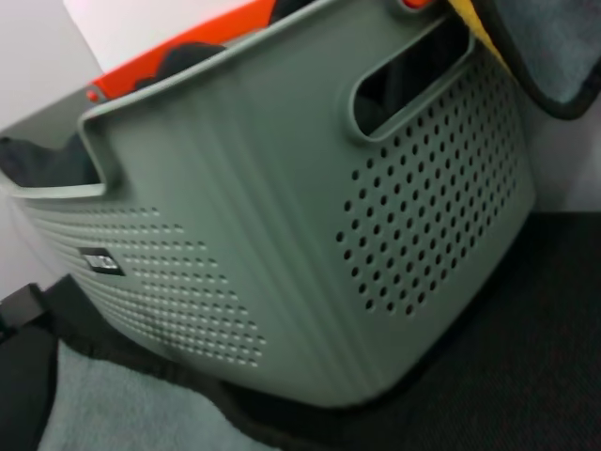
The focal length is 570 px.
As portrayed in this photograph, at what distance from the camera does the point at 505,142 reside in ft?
1.173

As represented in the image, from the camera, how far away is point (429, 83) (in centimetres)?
29.2

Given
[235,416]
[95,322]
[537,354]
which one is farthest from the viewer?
[95,322]

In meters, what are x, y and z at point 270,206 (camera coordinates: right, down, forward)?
(-0.016, -0.009, 0.250)

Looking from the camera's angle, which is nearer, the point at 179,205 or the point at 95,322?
the point at 179,205

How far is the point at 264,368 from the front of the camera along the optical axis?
1.071 feet

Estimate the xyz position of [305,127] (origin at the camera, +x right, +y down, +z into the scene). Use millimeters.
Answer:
(-1, -43, 245)

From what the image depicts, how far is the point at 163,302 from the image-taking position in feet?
1.179

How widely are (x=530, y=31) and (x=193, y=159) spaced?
0.585 ft

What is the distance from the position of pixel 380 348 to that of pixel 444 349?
49 millimetres

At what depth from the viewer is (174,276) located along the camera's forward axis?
1.068 feet

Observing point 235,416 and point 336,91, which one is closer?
point 336,91

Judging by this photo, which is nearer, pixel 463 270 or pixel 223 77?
pixel 223 77

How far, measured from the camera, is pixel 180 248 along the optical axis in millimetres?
300

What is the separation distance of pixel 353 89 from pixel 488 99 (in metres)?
0.126

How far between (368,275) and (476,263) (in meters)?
0.090

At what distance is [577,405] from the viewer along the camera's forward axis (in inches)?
10.17

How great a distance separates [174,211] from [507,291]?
20.4 centimetres

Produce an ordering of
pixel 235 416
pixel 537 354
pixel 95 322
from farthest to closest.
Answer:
pixel 95 322 > pixel 235 416 > pixel 537 354

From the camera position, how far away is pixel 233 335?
0.325m

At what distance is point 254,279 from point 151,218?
66mm

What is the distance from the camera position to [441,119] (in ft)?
0.996

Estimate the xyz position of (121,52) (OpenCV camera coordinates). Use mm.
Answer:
(-235, -222, 729)
